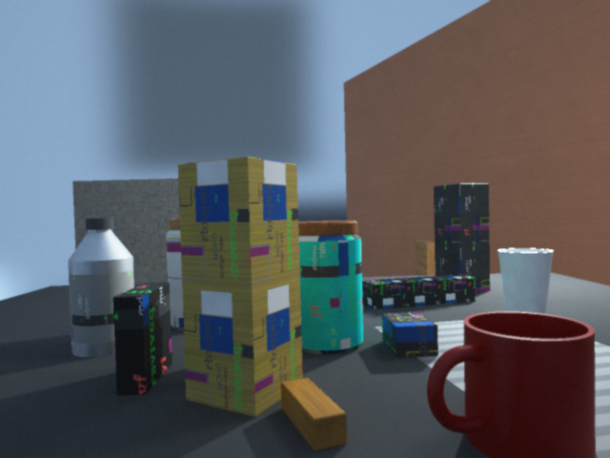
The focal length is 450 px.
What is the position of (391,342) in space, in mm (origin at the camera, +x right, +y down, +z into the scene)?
(93, 122, 484)

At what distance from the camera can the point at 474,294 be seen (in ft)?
2.428

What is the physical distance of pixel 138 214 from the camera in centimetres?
182.5

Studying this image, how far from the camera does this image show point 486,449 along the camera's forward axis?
0.907 ft

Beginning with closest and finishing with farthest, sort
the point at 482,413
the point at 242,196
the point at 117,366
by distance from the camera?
the point at 482,413 → the point at 242,196 → the point at 117,366

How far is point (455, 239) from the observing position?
0.820m

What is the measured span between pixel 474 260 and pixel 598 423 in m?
0.521

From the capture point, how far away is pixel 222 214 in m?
0.344

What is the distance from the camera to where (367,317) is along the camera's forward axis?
2.138 ft

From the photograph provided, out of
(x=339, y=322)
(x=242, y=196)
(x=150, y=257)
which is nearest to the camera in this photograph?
(x=242, y=196)

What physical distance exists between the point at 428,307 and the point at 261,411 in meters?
0.428

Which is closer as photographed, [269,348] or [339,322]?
[269,348]

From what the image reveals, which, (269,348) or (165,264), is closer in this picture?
(269,348)

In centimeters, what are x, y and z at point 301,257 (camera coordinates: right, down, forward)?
(-0.4, 3.0, 48.4)

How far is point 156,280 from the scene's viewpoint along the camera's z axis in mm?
1834

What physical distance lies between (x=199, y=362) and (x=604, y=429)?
11.65 inches

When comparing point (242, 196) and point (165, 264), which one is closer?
point (242, 196)

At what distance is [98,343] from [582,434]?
0.457 meters

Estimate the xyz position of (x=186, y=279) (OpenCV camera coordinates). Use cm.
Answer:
(-9.7, 4.1, 36.6)

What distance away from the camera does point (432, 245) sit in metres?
2.320

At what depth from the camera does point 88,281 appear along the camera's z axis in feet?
1.621

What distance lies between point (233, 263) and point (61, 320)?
0.482 m

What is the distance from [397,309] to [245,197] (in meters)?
0.436
